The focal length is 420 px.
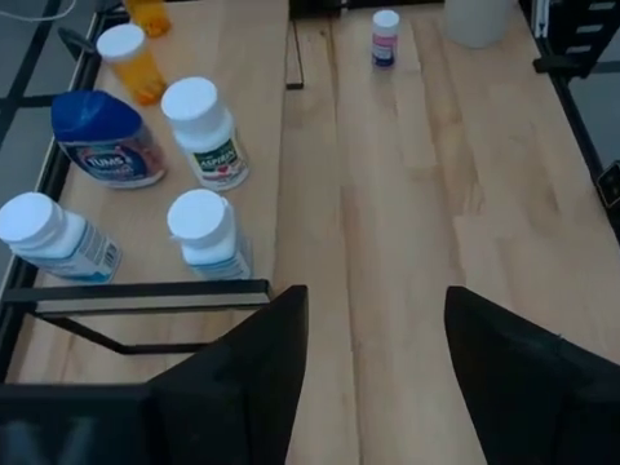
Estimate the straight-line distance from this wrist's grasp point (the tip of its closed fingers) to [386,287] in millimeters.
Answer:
389

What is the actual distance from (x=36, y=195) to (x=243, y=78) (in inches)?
9.45

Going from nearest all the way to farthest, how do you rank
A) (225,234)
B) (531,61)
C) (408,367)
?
1. (225,234)
2. (408,367)
3. (531,61)

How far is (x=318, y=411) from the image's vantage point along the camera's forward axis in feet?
1.42

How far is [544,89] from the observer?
60.5cm

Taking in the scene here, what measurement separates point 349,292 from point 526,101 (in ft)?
1.31

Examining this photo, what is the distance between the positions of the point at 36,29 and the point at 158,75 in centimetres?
228.0

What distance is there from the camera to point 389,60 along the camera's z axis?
25.53 inches

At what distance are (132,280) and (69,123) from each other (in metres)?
0.13

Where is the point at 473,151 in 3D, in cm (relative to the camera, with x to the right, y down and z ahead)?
(22.8, -11.3, 56.6)

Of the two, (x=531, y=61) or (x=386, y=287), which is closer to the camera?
(x=386, y=287)

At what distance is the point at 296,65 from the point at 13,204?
1.598 feet

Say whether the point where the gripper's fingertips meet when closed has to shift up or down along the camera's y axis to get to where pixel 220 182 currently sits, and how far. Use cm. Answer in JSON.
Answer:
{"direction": "up", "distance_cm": 6.5}

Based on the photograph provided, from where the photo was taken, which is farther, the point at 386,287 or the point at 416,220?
the point at 416,220

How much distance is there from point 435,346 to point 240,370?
42.6 cm

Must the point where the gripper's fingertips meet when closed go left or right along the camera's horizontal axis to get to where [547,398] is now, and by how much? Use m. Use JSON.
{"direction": "right", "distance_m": 0.017}

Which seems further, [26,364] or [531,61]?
[531,61]

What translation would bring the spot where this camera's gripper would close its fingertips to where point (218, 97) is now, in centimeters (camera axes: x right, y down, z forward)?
(-9.0, -12.6, 22.7)

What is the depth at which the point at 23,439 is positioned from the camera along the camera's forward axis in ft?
0.12

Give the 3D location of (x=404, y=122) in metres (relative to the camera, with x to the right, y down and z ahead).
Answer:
(0.140, -0.162, 0.604)

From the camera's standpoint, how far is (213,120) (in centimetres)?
33.9

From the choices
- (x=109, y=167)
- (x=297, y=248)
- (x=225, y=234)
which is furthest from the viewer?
(x=297, y=248)

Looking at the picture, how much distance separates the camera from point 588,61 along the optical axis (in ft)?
2.59

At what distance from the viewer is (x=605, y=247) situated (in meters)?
0.48

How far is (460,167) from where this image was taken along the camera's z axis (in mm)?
556

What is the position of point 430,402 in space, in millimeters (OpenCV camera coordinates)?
(126, 177, 423)

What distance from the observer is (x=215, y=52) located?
48.7 centimetres
